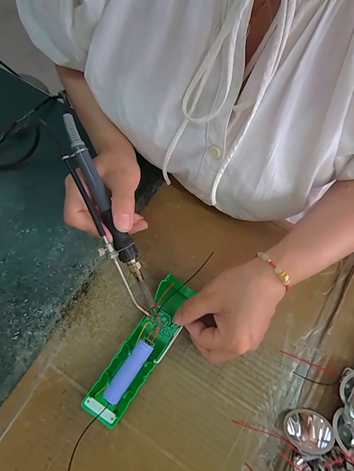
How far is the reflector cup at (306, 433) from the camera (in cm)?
24.9
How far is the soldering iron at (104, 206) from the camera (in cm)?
23.6
